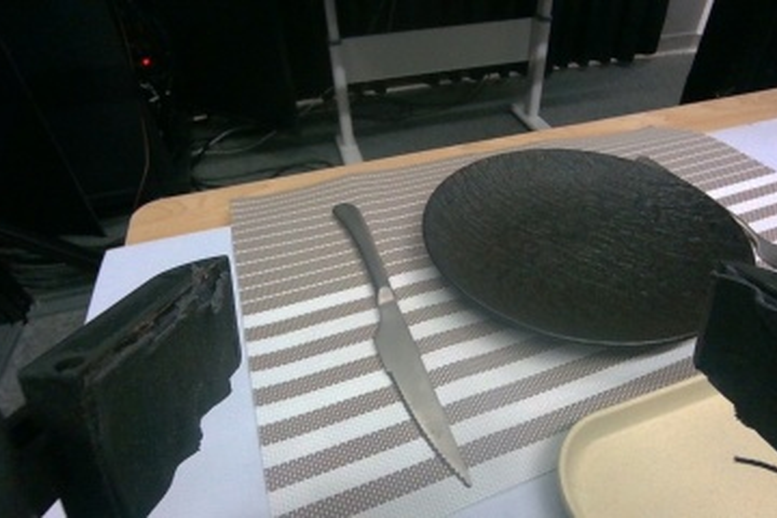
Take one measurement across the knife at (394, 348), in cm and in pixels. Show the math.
Actual size: about 2.0 cm
Edge pixels: (379, 355), (413, 341)
Size in the image = sqrt((413 - 379)^2 + (355 - 341)^2) = 37 px
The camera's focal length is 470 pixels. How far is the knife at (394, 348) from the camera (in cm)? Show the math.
Distance = focal length * actual size / size in the image = 470 * 2.0 / 37 = 25.4 cm
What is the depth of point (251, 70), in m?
1.513
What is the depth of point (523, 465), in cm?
21.2
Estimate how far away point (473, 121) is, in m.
1.917
